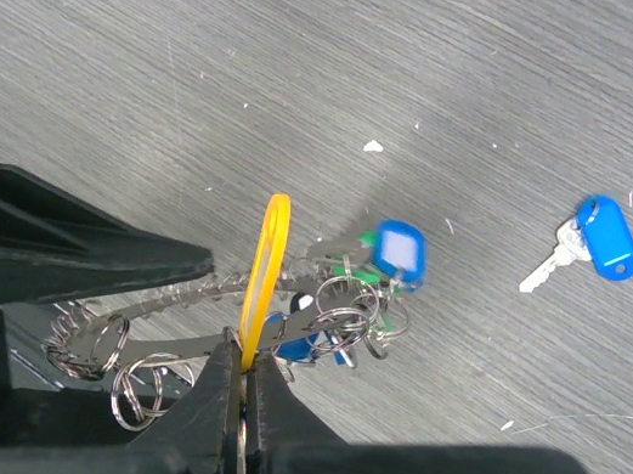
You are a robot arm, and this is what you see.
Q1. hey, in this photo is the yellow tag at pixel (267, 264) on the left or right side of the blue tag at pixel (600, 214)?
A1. Left

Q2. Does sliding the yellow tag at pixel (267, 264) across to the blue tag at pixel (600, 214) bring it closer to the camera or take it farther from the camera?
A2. Farther

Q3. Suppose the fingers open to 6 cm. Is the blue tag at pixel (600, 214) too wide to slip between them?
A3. No

